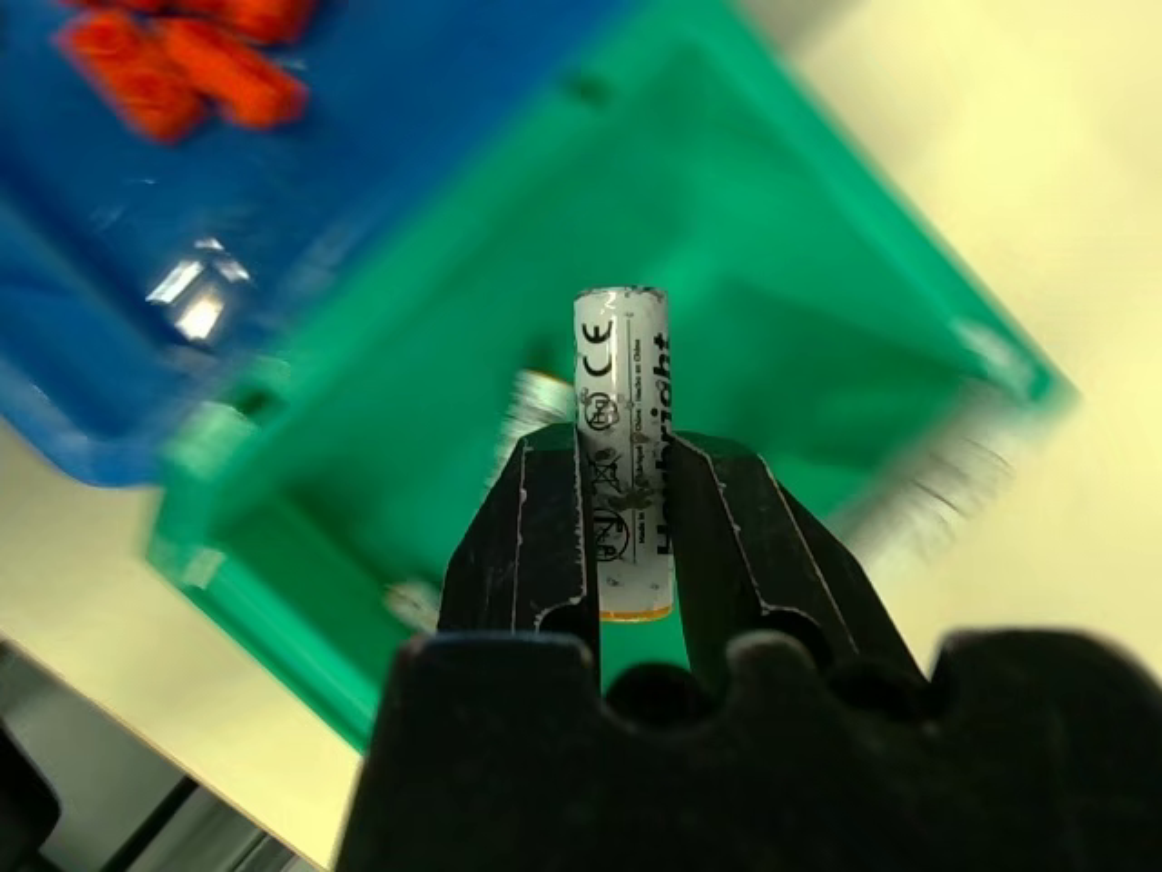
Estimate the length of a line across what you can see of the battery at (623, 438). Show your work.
Actual size ≈ 5.0 cm
Edge pixels: (619, 287), (629, 619)
Size in pixels = √((629 − 619)² + (619 − 287)²) = 332 px
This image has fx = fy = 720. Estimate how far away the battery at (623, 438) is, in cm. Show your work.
Distance = focal length × actual size / size in pixels = 720 × 5.0 / 332 = 10.8 cm
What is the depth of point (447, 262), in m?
0.12
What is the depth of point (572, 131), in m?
0.13
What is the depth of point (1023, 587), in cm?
21.9
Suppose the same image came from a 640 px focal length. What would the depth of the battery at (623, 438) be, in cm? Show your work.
Distance = focal length × actual size / size in pixels = 640 × 5.0 / 332 = 9.6 cm
